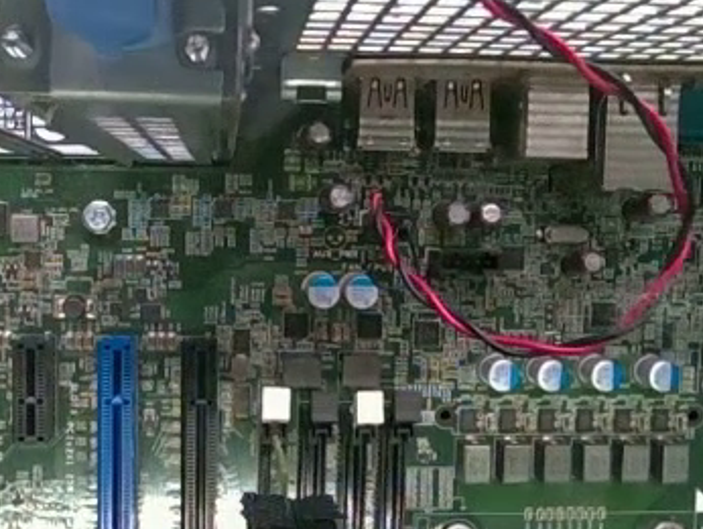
Along the camera's viewing axis, the surface at (482,346) is 8.4 inches out.
Depth-wise, the surface at (49,440) exceeds the surface at (15,7) by 4.1 inches.
The actual distance between the surface at (49,420) and the surface at (49,440) is close to 0.2 inches.
Looking through the camera, the surface at (49,420) is about 7.5 inches away.
The camera is separated from the surface at (254,458) by 8.0 inches.
